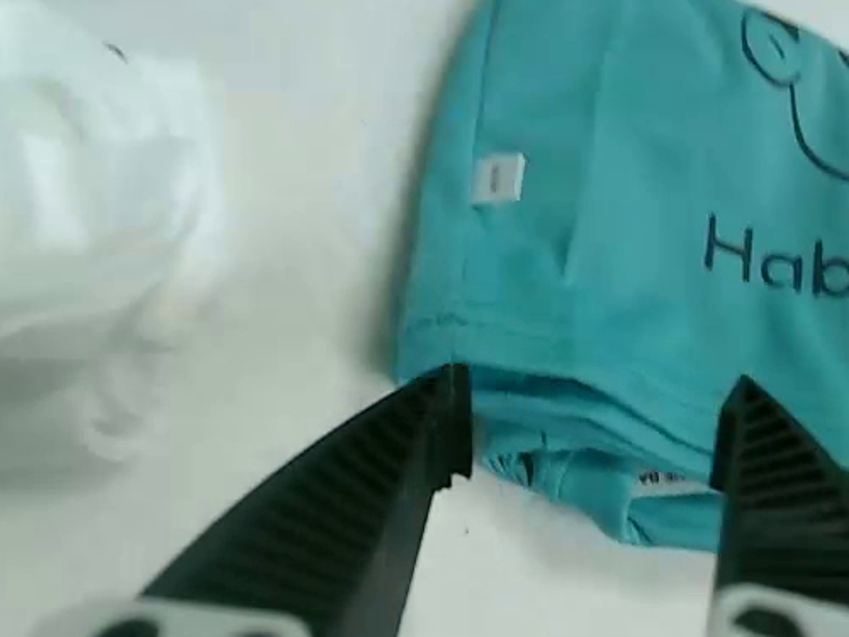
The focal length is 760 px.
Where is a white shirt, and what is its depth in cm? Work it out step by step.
Pixel: (72, 163)
Opposite edges: (87, 34), (87, 469)
Apparent size = 469 - 34 = 435 px
Physical size ~ 11.5 cm
Distance = focal length * physical size / apparent size = 760 * 11.5 / 435 = 20.1 cm
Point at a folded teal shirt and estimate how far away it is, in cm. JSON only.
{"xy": [666, 214], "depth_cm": 22.0}
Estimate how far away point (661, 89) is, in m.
0.222
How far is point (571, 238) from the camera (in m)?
0.207
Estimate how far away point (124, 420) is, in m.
0.196
